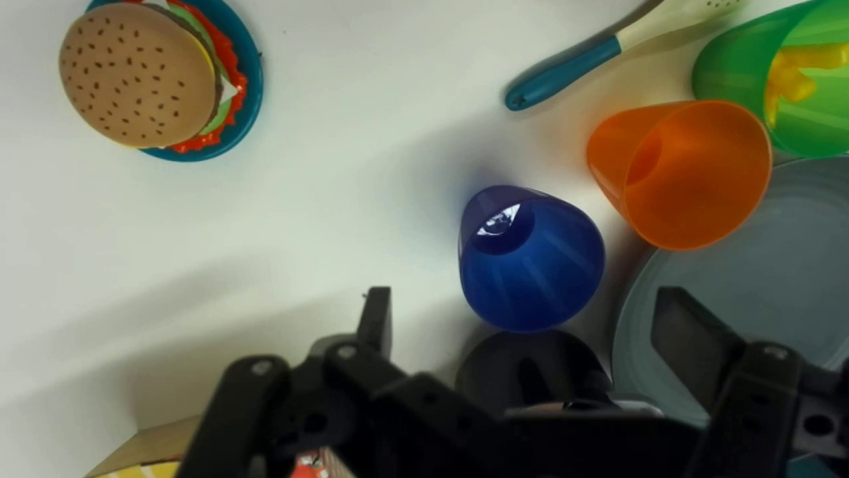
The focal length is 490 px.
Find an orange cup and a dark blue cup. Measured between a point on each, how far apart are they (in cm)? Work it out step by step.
Orange cup: pixel (696, 176), depth ≈ 29.4 cm
Dark blue cup: pixel (530, 265), depth ≈ 31.7 cm
Offset across the image ≈ 11.0 cm
Depth offset = 31.7 − 29.4 = 2.3 cm
Total distance = √(offset across the image² + depth offset²) = √(11.0² + 2.3²) = 11.2 cm
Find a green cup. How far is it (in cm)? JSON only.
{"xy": [750, 80], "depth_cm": 24.3}
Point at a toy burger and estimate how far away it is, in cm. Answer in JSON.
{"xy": [138, 76], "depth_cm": 21.1}
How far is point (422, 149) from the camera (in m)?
0.31
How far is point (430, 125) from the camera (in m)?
0.30
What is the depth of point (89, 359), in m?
0.34
